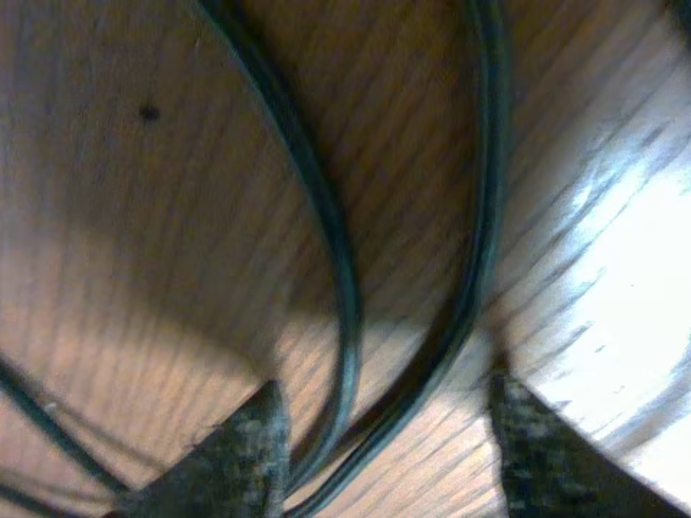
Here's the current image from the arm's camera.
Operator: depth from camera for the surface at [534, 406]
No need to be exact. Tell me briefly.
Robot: Around 3 inches.
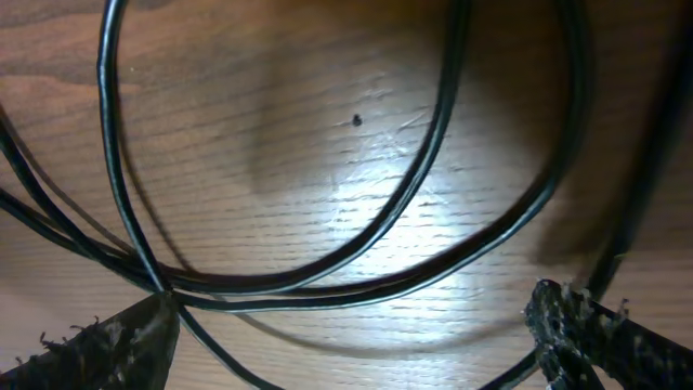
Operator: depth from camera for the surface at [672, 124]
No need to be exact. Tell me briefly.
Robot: Around 3 inches.
